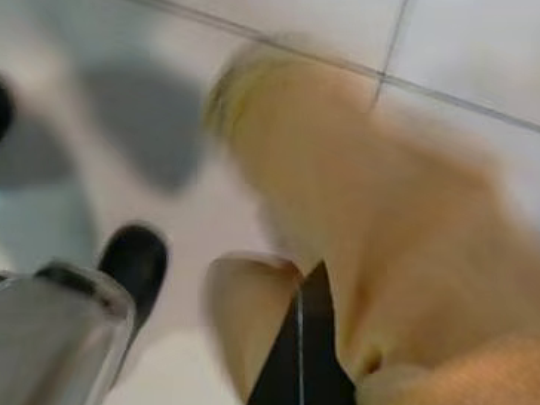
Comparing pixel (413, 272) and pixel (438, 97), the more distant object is pixel (438, 97).
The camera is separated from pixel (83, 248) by 0.60 m.
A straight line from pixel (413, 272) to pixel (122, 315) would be 0.24 m long.
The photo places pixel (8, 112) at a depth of 0.58 m.
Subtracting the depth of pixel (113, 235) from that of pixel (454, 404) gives -0.54 m.
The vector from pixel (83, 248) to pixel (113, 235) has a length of 0.03 m.
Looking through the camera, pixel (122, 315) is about 0.30 m away.
